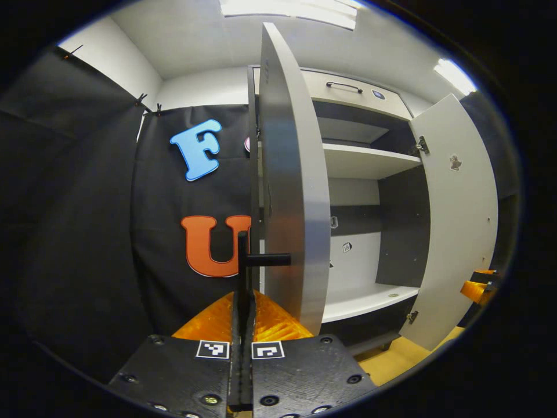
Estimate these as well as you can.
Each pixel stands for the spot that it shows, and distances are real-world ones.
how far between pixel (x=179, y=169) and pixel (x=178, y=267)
460 mm.
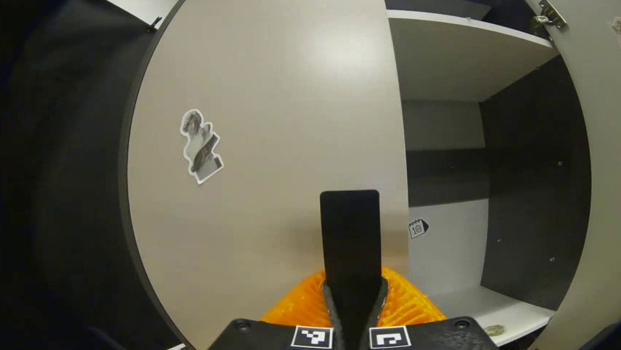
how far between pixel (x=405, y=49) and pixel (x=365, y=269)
256 mm.
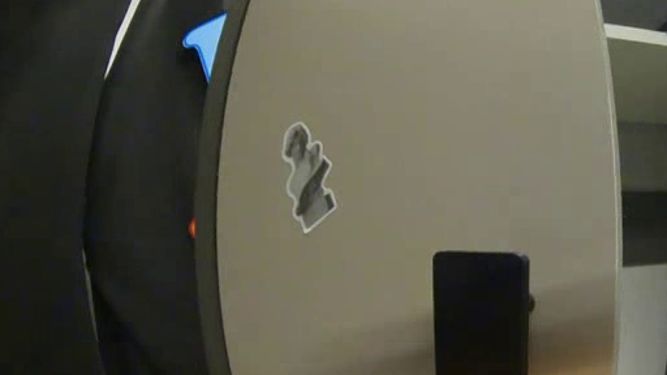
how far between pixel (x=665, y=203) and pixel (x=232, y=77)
510 mm.
